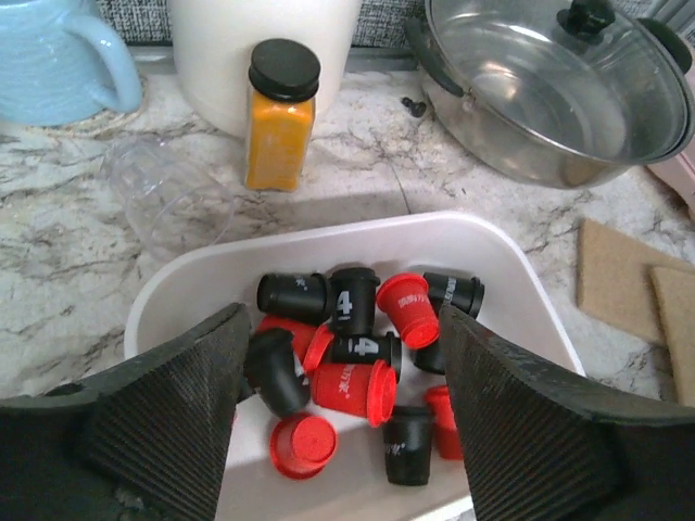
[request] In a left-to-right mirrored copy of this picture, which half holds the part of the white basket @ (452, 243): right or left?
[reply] Left
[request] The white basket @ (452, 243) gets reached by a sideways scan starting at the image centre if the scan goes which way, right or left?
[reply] Right
